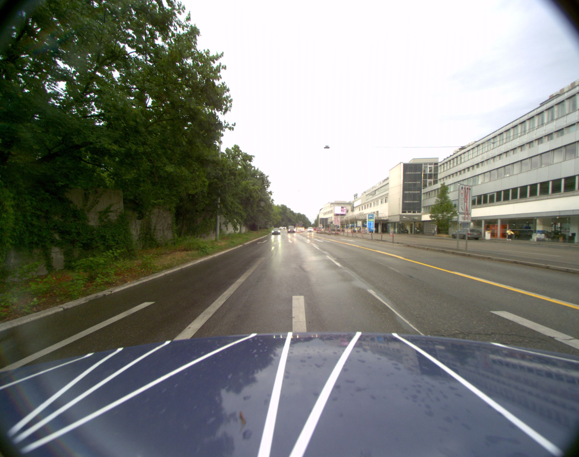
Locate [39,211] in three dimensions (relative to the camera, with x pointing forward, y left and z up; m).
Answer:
(6.55, 8.10, 0.61)

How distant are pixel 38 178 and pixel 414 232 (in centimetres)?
6225

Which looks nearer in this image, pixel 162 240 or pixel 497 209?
pixel 162 240

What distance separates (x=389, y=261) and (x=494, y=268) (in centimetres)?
348

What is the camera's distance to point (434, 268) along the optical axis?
7740 mm

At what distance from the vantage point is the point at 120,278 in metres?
6.81

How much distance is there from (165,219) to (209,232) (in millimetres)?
6081

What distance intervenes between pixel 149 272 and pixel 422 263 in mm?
11156

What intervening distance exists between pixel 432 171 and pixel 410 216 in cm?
1519

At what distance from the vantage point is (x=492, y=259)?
349 inches

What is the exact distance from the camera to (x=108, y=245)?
821 centimetres

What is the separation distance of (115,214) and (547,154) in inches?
1681

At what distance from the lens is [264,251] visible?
45.9 ft

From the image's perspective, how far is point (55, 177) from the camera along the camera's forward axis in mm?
6636

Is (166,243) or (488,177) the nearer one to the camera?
(166,243)

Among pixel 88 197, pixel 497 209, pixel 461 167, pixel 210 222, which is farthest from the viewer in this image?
pixel 461 167

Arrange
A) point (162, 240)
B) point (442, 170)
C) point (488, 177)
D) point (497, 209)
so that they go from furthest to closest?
point (442, 170), point (488, 177), point (497, 209), point (162, 240)

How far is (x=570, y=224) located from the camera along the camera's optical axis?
2447cm

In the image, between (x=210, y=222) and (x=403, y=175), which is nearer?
(x=210, y=222)

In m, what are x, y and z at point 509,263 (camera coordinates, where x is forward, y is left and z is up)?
(7.97, -8.59, -1.29)

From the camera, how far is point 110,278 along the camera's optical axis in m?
6.51

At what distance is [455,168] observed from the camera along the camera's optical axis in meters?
46.5

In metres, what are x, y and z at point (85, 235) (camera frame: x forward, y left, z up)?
(7.72, 7.79, -0.18)
